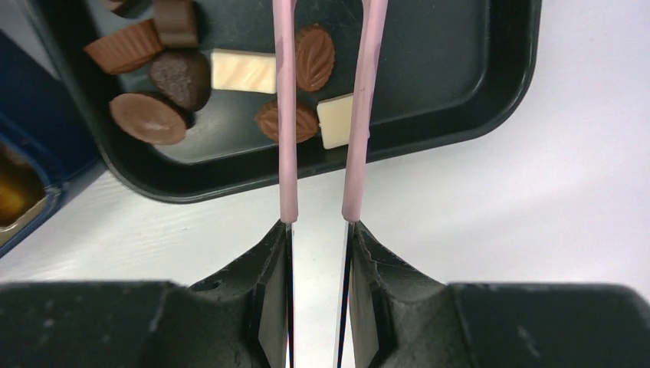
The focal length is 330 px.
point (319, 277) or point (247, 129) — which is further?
point (319, 277)

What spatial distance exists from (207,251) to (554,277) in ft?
0.971

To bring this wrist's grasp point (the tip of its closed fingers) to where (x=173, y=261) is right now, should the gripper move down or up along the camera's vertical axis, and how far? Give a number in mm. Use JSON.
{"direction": "down", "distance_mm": 36}

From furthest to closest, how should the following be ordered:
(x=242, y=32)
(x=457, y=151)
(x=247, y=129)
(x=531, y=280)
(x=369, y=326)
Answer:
(x=531, y=280) → (x=457, y=151) → (x=247, y=129) → (x=242, y=32) → (x=369, y=326)

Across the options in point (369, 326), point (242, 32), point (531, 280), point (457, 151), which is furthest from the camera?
point (531, 280)

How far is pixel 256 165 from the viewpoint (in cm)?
19.5

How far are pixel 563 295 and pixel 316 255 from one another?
0.217m

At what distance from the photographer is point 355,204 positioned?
0.135 metres

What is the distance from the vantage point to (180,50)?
6.60 inches

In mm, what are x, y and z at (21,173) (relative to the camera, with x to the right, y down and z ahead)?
(-156, -6, 170)

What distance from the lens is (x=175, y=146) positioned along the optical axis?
19.5 centimetres

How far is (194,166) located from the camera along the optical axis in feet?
0.655

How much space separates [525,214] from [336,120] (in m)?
0.177

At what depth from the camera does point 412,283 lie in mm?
75

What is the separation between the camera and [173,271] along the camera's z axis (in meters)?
0.231

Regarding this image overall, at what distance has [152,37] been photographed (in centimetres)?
15.6

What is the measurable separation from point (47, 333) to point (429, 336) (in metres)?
0.041

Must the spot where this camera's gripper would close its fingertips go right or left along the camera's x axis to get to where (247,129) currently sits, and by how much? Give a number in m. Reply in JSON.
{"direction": "left", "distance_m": 0.044}

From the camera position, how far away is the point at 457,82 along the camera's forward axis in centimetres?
20.6

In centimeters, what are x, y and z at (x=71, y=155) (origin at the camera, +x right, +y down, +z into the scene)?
(-11.7, -1.4, 15.3)

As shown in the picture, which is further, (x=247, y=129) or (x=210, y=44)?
(x=247, y=129)

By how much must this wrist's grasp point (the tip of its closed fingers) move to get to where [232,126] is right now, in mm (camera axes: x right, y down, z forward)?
(-52, -52, 46)

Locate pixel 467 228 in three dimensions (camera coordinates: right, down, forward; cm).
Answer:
(11.2, 3.3, 25.5)

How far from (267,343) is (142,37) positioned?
0.150m

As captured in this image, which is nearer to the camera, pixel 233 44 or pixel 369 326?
pixel 369 326

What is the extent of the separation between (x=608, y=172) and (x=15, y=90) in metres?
0.375

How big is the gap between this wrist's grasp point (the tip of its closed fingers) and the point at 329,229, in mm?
88
